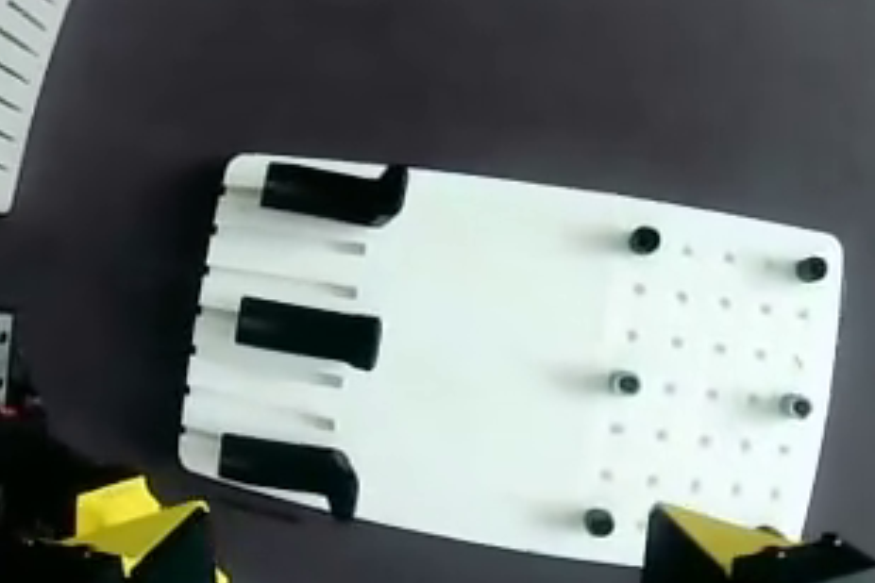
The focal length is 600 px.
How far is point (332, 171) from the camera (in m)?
0.250
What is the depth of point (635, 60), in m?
0.262
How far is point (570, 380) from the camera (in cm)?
24.6
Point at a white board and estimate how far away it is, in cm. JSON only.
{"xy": [491, 431], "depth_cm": 24.9}
